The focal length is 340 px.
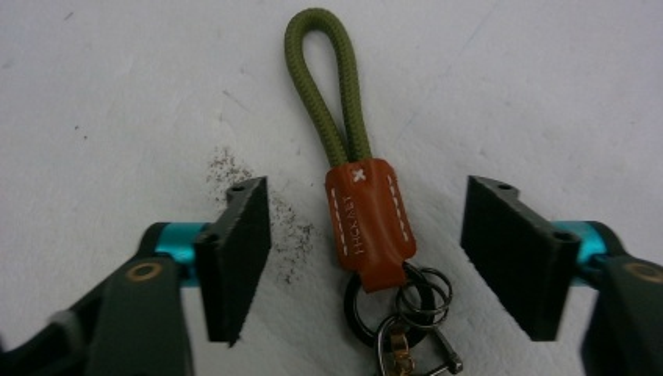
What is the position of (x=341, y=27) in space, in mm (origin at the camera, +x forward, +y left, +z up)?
(130, -4, 61)

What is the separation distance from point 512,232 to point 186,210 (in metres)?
0.105

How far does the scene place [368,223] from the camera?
105 mm

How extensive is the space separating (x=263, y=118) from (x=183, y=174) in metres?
0.037

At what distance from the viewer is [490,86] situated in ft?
0.410

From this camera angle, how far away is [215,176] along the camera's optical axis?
0.126 meters

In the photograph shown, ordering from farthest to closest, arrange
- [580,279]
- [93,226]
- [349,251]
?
[93,226]
[349,251]
[580,279]

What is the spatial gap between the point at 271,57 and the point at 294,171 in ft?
0.161

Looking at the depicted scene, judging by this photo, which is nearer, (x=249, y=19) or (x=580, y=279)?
(x=580, y=279)

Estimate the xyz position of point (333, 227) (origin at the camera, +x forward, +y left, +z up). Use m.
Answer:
(0.110, -0.001, -0.013)

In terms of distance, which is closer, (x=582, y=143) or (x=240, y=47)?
(x=582, y=143)

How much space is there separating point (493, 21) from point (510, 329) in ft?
0.368

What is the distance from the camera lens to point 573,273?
0.065 metres

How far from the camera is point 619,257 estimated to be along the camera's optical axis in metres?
0.063

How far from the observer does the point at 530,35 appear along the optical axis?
129mm

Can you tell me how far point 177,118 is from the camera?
13.3 cm

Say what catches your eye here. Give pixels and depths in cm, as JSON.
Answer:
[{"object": "keychain", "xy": [363, 212], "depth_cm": 10.6}]

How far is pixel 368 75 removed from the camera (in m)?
0.130
